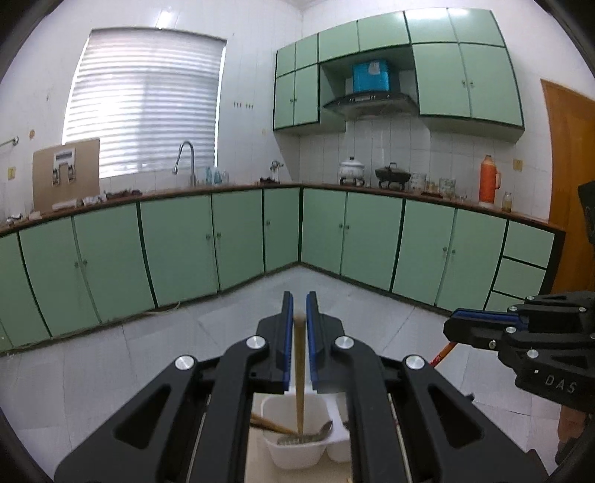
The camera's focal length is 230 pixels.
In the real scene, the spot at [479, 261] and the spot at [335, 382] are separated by 5.0 ft, point to point.
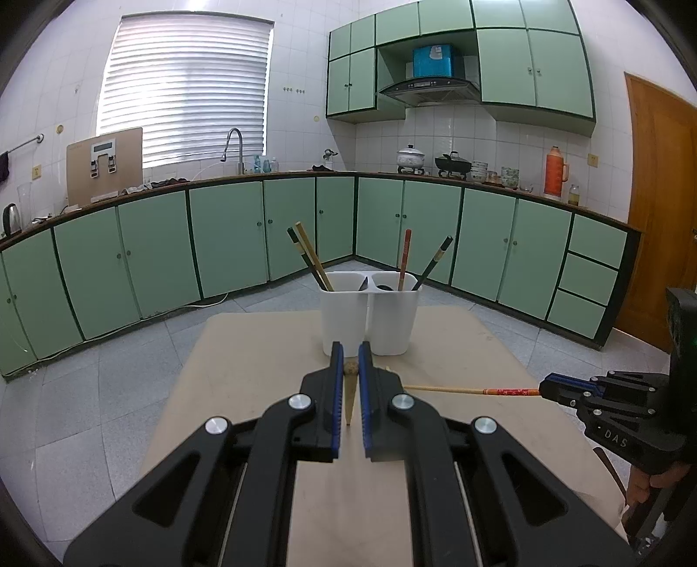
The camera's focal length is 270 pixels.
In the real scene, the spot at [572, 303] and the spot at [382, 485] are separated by 5.3 ft, point to point.
